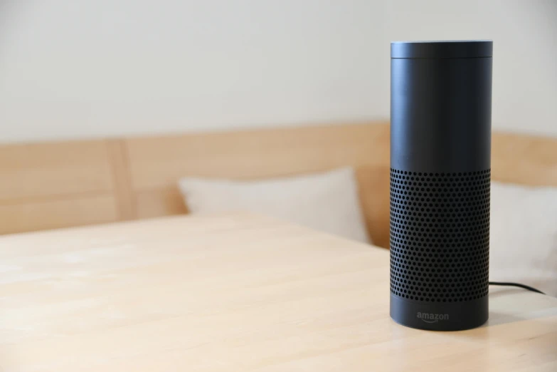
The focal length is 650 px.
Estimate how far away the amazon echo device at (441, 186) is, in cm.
66.7
